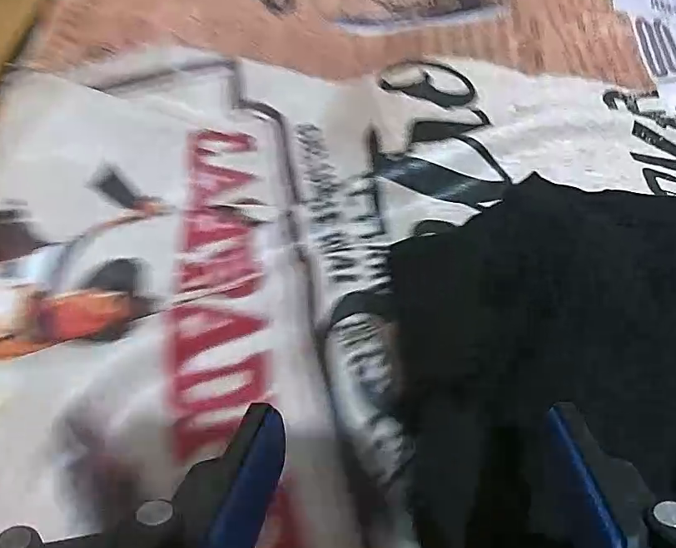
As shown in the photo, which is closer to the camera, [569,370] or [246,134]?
[569,370]

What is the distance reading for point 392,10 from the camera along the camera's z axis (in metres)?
0.326

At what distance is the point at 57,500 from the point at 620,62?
386mm

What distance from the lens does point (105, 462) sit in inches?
6.12

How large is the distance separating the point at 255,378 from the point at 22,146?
0.189 metres

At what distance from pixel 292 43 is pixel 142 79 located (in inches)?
3.90

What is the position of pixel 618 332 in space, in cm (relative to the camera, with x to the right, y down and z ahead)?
(9.7, 2.0, 15.9)

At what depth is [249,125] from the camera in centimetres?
29.1

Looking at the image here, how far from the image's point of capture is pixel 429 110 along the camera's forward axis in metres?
0.264

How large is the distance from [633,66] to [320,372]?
286 mm

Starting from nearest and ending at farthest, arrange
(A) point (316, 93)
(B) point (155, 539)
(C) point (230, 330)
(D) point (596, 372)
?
(B) point (155, 539) → (D) point (596, 372) → (C) point (230, 330) → (A) point (316, 93)

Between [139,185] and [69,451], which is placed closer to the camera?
[69,451]

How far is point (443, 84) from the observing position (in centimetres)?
27.5

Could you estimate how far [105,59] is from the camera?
273 mm

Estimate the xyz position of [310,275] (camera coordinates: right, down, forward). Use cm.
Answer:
(-1.1, 0.1, 21.0)

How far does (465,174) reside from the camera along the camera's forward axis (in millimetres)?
228

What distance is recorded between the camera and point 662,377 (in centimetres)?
15.0

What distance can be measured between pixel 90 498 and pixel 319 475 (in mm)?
81

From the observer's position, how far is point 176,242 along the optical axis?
232mm

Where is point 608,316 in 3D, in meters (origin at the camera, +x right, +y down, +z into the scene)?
(0.095, 0.015, 0.162)

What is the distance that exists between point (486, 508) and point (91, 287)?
0.175 meters

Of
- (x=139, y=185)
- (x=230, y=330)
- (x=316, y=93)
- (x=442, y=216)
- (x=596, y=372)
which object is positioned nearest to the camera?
(x=596, y=372)

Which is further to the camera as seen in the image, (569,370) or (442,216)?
(442,216)
